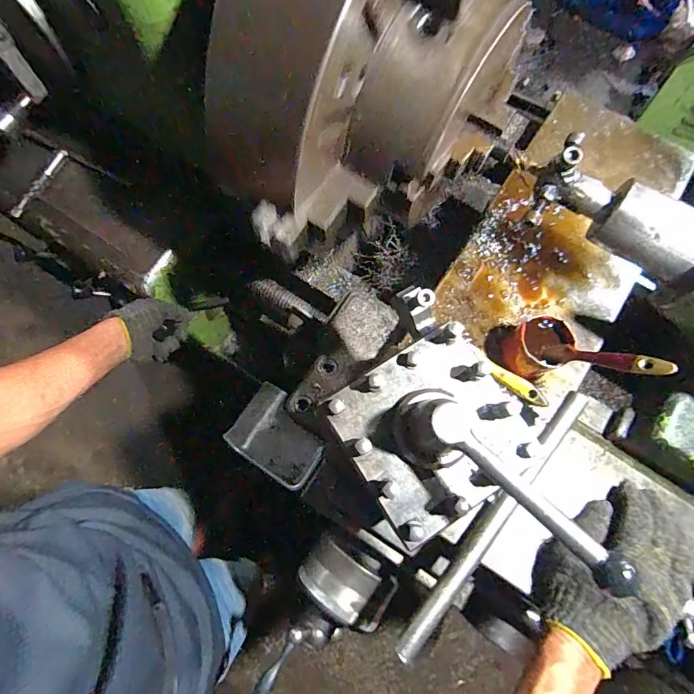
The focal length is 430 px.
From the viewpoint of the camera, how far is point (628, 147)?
616 millimetres

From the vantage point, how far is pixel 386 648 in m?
1.217

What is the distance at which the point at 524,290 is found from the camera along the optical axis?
0.564m

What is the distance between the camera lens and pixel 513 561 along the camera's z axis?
55.0cm

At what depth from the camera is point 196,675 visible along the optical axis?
484mm

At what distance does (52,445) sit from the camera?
1256 millimetres

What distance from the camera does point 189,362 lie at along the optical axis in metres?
1.406

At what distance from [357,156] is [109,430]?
47.66 inches

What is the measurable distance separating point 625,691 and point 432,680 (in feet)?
1.519

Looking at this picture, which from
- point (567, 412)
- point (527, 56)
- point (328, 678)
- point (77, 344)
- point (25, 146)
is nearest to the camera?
point (567, 412)

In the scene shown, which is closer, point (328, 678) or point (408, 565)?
point (408, 565)

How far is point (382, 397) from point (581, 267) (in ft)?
1.241

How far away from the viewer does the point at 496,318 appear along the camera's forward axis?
552 mm

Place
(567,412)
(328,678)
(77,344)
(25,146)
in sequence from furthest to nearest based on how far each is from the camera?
(328,678) > (25,146) > (77,344) > (567,412)

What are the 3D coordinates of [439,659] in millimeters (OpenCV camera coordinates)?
(256, 862, 1200)

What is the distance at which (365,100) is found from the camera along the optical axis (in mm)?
395

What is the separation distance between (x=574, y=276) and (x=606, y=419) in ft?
0.684

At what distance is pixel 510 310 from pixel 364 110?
11.85 inches

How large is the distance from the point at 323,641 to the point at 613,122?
0.791 meters

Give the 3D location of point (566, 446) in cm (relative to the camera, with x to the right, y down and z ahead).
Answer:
(28.1, 12.8, 55.6)

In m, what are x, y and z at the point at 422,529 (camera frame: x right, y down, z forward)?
(0.058, 0.141, 0.335)

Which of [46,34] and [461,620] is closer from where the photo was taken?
[46,34]
